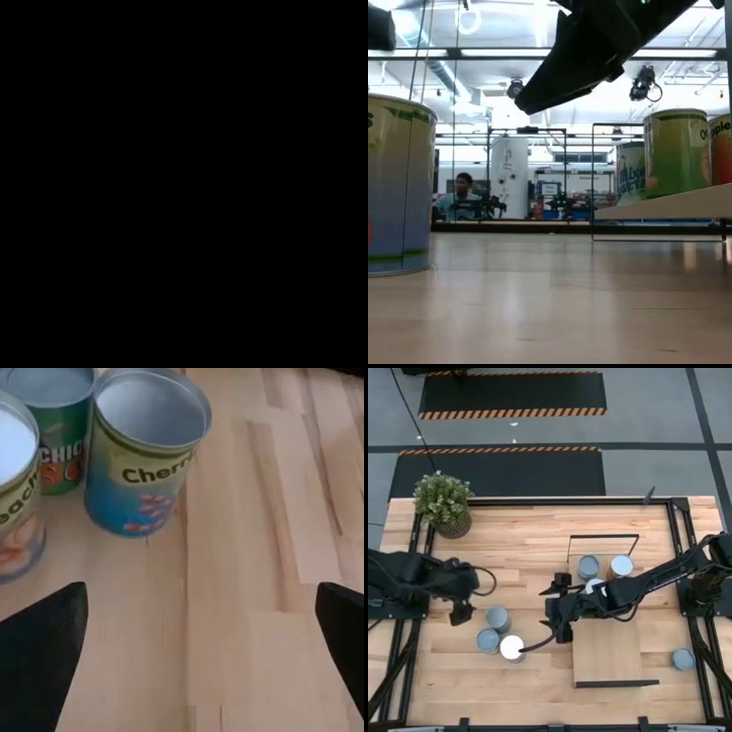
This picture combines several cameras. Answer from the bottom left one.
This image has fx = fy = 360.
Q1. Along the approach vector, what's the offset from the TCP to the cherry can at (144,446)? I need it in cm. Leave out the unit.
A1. 9.8

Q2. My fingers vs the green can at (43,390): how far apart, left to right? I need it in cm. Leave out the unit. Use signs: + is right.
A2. -8.7

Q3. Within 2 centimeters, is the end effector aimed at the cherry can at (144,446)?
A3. No.

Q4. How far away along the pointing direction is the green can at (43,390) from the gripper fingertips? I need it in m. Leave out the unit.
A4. 0.132

